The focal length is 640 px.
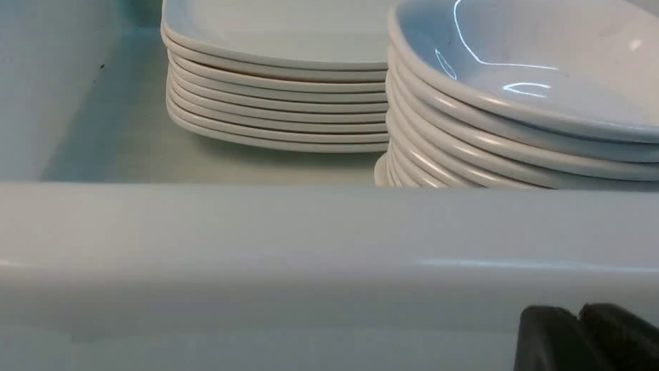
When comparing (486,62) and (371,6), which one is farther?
(371,6)

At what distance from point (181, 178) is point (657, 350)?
34.6 centimetres

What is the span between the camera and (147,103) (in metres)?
0.48

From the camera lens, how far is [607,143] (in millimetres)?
189

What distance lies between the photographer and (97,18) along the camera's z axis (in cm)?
51.3

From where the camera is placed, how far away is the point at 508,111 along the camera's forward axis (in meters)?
0.19

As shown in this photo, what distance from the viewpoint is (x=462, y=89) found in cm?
19.6

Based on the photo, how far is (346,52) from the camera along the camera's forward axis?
1.256ft

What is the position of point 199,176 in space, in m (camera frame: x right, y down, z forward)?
(-0.082, -0.006, 0.405)

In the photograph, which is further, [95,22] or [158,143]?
[95,22]

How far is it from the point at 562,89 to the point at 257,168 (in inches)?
8.54

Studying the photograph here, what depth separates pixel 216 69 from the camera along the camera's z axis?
0.37 metres

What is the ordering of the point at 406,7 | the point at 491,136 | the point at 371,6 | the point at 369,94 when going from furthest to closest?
1. the point at 371,6
2. the point at 369,94
3. the point at 406,7
4. the point at 491,136

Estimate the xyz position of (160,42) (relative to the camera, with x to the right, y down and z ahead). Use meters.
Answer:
(-0.152, -0.128, 0.577)

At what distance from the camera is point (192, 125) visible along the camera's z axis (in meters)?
0.40

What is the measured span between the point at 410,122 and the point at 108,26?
406mm

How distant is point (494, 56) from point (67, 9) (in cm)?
31.8

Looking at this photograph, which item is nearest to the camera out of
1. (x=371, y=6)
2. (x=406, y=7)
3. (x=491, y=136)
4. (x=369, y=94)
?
(x=491, y=136)

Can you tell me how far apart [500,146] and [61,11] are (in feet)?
1.16

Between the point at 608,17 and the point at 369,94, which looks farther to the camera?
the point at 369,94

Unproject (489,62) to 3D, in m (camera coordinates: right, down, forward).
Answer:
(0.065, -0.050, 0.263)

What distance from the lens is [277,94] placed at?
0.38 m

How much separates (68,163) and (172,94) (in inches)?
3.35
